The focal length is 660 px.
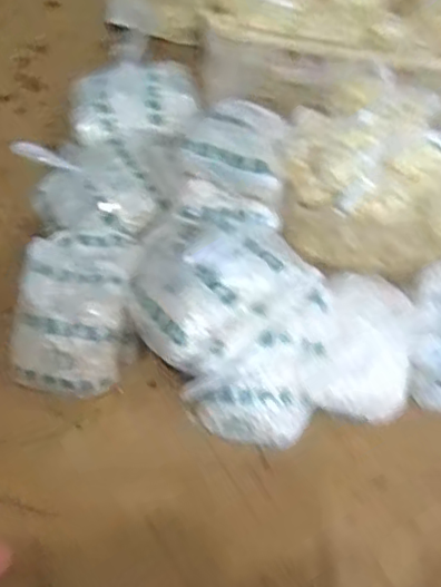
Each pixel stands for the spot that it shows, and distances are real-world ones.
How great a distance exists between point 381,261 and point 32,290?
74.4cm

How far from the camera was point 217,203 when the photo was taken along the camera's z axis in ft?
4.548

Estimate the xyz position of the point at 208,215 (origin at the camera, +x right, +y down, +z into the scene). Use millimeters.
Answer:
(-25, -150, 1399)

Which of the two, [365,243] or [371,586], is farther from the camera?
[365,243]

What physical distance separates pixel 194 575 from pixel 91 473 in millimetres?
279

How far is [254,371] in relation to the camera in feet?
4.042

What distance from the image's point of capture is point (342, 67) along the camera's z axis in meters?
1.493

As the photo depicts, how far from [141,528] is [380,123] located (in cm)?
98.2

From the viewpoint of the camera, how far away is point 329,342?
1345 millimetres

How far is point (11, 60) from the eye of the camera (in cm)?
187.5

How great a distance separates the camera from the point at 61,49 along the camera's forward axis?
1.934m

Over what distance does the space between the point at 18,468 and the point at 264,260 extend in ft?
2.017

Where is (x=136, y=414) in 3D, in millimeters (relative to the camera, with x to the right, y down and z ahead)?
(-170, 246, 1298)

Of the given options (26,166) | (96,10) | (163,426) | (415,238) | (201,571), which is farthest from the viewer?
(96,10)

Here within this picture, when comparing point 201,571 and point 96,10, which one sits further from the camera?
point 96,10

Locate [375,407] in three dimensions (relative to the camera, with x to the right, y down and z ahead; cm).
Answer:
(32.0, 23.7, 133.9)

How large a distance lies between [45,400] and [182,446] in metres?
0.289

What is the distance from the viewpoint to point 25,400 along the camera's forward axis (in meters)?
1.295

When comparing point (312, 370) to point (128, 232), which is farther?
point (128, 232)

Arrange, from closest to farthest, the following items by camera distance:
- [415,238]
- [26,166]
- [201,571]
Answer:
[201,571], [415,238], [26,166]

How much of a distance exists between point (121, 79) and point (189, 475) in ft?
3.007

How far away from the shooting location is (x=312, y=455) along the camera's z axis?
4.268ft

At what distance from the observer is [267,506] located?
4.104ft
